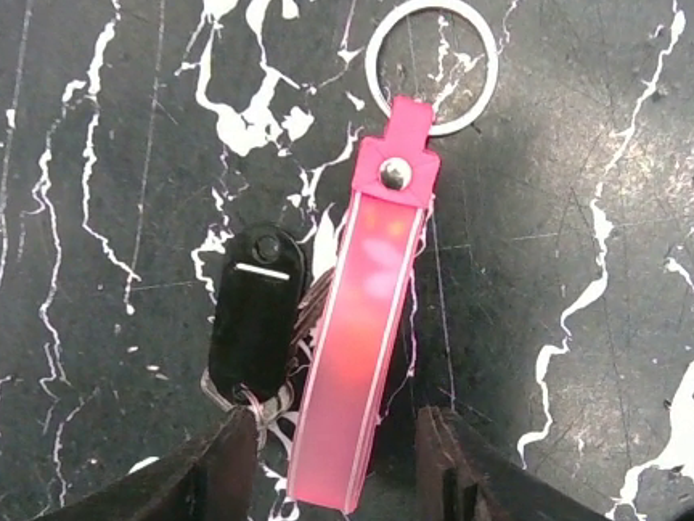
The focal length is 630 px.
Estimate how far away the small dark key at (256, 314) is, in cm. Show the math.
True size ~ 2.2 cm
Edge pixels: (217, 306), (295, 322)
Size in the image = sqrt((295 - 217)**2 + (322 - 306)**2) = 80 px
Depth = focal length * true size / size in the image = 630 * 2.2 / 80 = 17.3 cm
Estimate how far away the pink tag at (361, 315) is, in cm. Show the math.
True size ~ 10.1 cm
Edge pixels: (317, 503), (413, 100)
Size in the image = sqrt((413 - 317)**2 + (503 - 100)**2) = 414 px
Depth = focal length * true size / size in the image = 630 * 10.1 / 414 = 15.4 cm
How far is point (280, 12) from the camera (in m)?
0.149
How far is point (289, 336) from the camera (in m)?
0.167
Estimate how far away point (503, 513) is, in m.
0.081
